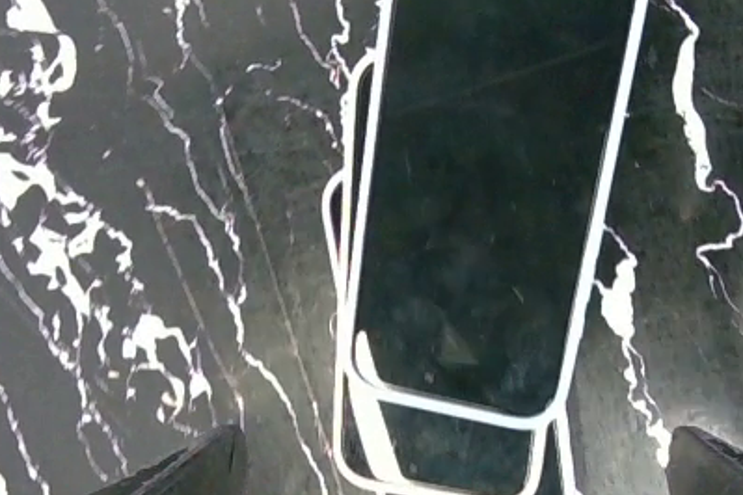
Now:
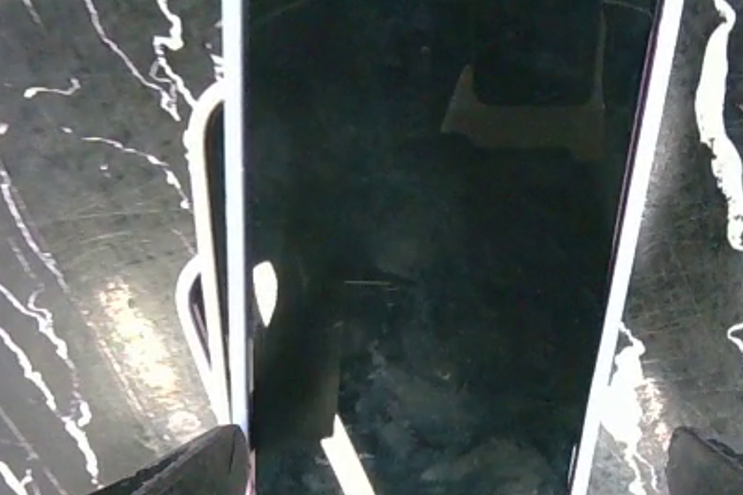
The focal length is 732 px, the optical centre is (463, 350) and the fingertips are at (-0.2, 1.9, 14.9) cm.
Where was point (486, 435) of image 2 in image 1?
[513, 285]
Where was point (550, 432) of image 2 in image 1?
[556, 285]
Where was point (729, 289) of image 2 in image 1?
[697, 219]
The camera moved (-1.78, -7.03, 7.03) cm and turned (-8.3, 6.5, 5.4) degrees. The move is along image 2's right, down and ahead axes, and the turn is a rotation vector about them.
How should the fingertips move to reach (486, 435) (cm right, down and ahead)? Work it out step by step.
Same point in image 1: (513, 285)
Lens distortion: small
Corrected for the turn = (513, 285) rotated by (8.3, -6.5, -5.4) degrees = (418, 175)
Disparity in y = 175 - 435 = -260 px
Pixels from centre = 175 - 350 = -175 px
Depth = (focal length * move down - pixels from centre * move ahead) / disparity = (732 * (-7.03) - (-175) * 7.03) / (-260) = (-5145.96 - (-1230.25)) / (-260) = -3915.71 / (-260) = 15.1 cm
Right of the camera = (x - centre x) * depth / focal length = (486 - 463) * 15.1 / 732 = 0.5 cm
Down from the camera = (y - centre y) * depth / focal length = (435 - 350) * 15.1 / 732 = 1.8 cm
Offset = (right, down, depth) - fingertips = (0.5, 1.8, 15.1) - (-0.2, 1.9, 14.9) = (0.7, -0.1, 0.2) cm
If I closed now, would that point be between the fingertips? yes
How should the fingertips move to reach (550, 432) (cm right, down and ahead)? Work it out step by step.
Same point in image 1: (556, 285)
Lens distortion: small
Corrected for the turn = (556, 285) rotated by (8.3, -6.5, -5.4) degrees = (462, 172)
Disparity in y = 172 - 432 = -260 px
Pixels from centre = 172 - 350 = -178 px
Depth = (focal length * move down - pixels from centre * move ahead) / disparity = (732 * (-7.03) - (-178) * 7.03) / (-260) = (-5145.96 - (-1251.34)) / (-260) = -3894.62 / (-260) = 15.0 cm
Right of the camera = (x - centre x) * depth / focal length = (550 - 463) * 15.0 / 732 = 1.8 cm
Down from the camera = (y - centre y) * depth / focal length = (432 - 350) * 15.0 / 732 = 1.7 cm
Offset = (right, down, depth) - fingertips = (1.8, 1.7, 15.0) - (-0.2, 1.9, 14.9) = (2.0, -0.2, 0.1) cm
If I closed now, would that point be between the fingertips? yes
